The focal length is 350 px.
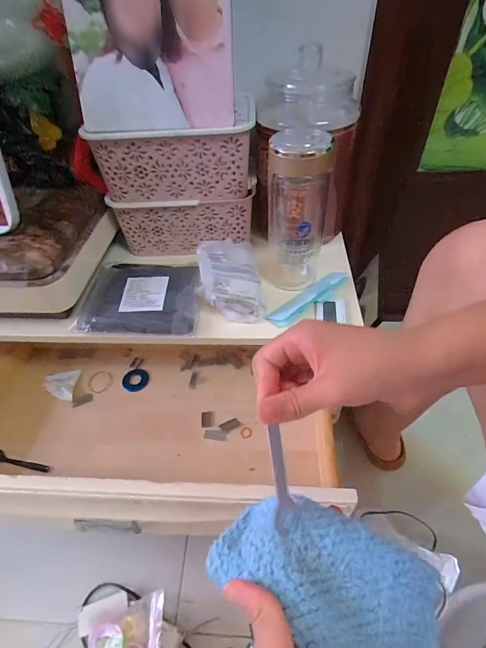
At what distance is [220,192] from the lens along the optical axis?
520 millimetres

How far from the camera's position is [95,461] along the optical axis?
1.684ft

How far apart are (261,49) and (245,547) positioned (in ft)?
2.050

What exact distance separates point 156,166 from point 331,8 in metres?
0.269

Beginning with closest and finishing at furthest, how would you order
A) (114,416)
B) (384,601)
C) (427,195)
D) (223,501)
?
(384,601)
(223,501)
(114,416)
(427,195)

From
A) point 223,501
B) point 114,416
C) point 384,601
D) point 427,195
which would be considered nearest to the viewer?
point 384,601

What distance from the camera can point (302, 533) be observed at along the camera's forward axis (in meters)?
0.231

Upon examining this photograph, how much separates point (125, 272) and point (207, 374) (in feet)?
0.710

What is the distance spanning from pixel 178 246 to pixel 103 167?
0.159 metres

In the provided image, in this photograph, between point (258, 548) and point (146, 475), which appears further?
point (146, 475)

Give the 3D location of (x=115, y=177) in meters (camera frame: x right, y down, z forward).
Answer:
(-0.183, -0.209, 0.503)

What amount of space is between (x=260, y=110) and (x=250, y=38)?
0.100 metres

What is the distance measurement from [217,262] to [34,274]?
22.3cm

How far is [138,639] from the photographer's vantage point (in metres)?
0.459

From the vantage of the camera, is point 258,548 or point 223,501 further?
point 223,501

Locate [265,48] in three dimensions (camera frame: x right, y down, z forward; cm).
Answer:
(3.3, -40.3, 51.3)

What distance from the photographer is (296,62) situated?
51.4 centimetres

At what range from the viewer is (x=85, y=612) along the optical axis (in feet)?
1.681

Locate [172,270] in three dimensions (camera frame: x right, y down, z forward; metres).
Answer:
(-0.107, -0.081, 0.534)

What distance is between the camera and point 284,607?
197 millimetres

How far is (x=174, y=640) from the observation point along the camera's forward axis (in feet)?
1.567

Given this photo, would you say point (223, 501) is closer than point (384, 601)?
No

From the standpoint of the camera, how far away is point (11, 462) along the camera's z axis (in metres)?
0.515
